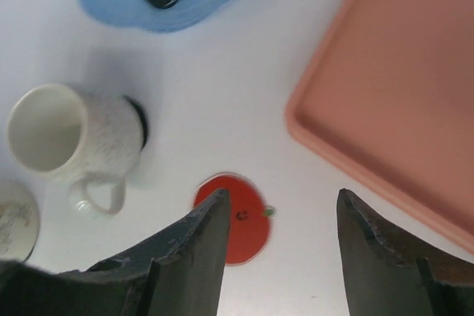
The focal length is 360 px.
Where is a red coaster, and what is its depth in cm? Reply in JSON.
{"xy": [250, 223], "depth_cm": 34.1}
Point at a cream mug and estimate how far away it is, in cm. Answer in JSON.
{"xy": [99, 139], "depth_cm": 29.4}
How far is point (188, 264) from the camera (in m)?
0.084
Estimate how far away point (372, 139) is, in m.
0.315
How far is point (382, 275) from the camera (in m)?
0.083
